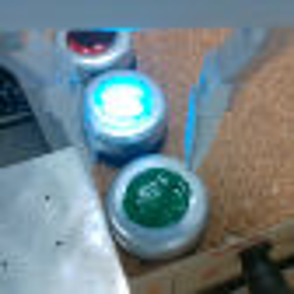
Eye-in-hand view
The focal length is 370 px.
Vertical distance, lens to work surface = 25.6cm
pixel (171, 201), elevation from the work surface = 3.9cm
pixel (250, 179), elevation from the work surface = 0.0cm
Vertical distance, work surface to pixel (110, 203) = 3.4cm
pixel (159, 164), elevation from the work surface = 3.5cm
